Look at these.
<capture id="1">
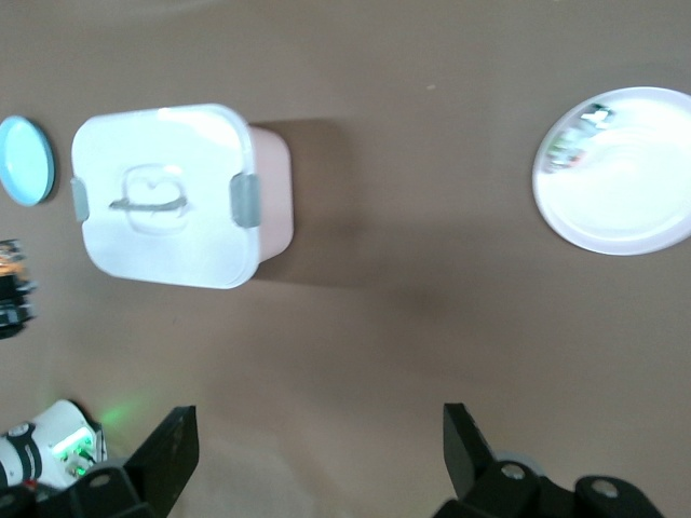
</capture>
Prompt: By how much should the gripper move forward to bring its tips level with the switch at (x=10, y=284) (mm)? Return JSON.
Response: {"value_mm": 161}

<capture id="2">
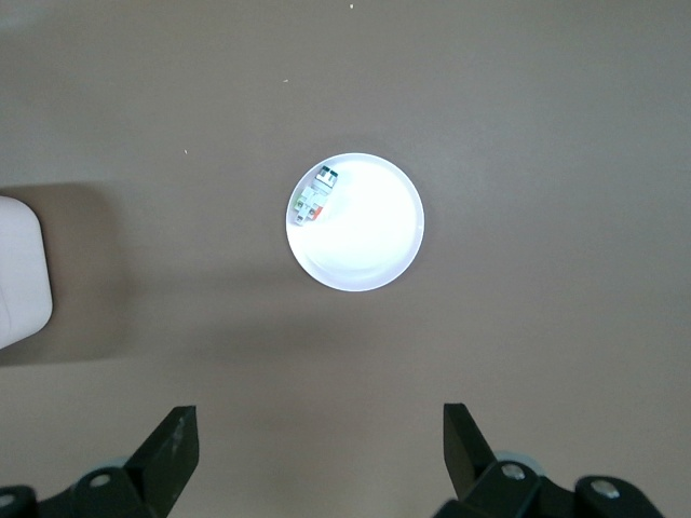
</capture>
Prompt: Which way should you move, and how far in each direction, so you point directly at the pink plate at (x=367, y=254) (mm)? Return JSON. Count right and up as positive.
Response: {"right_mm": 42, "up_mm": 21}

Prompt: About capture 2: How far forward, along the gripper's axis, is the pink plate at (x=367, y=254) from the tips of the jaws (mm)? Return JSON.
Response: {"value_mm": 416}

